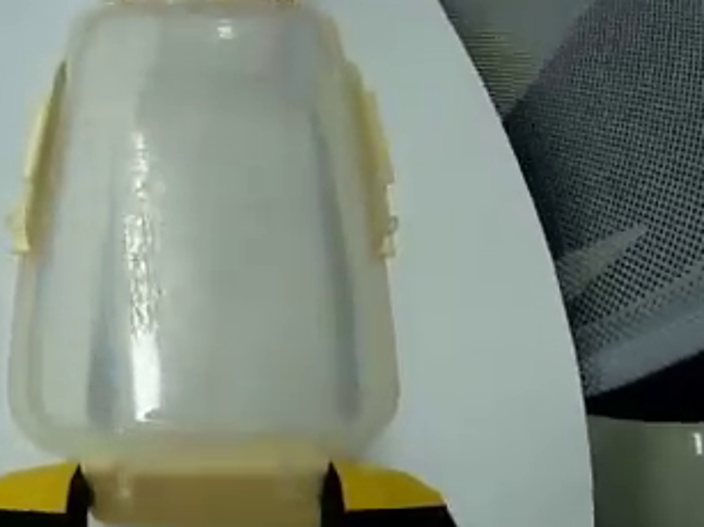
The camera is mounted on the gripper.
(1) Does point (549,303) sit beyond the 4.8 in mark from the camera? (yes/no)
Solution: yes
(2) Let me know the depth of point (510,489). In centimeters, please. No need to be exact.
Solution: approximately 19 cm
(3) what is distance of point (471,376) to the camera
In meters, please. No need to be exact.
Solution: approximately 0.21 m
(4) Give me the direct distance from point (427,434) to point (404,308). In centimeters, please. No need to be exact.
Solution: approximately 6 cm
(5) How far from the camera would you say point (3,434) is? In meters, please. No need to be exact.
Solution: approximately 0.16 m
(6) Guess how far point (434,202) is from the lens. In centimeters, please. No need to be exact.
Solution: approximately 25 cm
